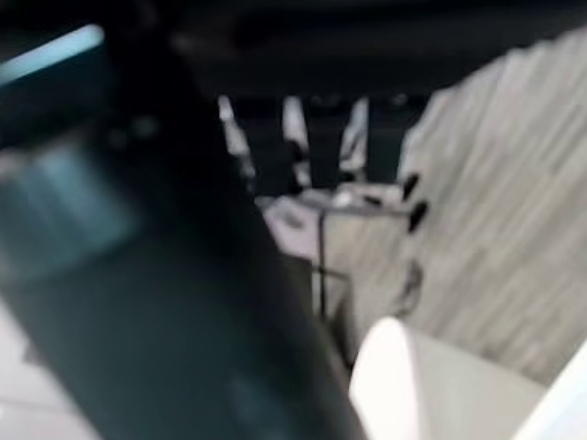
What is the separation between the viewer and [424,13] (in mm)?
77

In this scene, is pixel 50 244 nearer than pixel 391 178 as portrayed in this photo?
Yes

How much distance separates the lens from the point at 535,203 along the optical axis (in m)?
1.218

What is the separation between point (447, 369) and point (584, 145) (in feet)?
2.107

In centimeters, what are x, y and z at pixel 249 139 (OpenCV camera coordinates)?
(-1.1, -2.0, 11.3)

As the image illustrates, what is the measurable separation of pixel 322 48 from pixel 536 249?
1256 mm

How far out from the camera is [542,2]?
75mm

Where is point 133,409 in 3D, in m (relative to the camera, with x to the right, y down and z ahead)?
(-0.024, 0.029, 0.075)

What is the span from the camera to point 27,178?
0.208 feet

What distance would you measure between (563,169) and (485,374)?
22.20 inches

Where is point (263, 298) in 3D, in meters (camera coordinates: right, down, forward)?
(-0.005, 0.013, 0.080)

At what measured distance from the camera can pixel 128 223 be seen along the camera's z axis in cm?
6.7

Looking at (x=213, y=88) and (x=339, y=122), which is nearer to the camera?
(x=213, y=88)

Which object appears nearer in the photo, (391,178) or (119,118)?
(119,118)

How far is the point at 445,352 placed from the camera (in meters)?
0.970

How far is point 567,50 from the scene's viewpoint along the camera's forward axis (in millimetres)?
1220

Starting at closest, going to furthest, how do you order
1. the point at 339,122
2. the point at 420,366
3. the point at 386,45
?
the point at 386,45, the point at 339,122, the point at 420,366

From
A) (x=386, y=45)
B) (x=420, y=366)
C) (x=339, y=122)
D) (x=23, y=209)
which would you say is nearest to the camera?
(x=23, y=209)

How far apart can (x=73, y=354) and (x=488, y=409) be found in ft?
3.164

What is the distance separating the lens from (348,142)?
0.139 m

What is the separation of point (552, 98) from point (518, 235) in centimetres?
39.6

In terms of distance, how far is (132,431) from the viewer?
0.253 feet

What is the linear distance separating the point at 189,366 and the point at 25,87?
0.154 feet
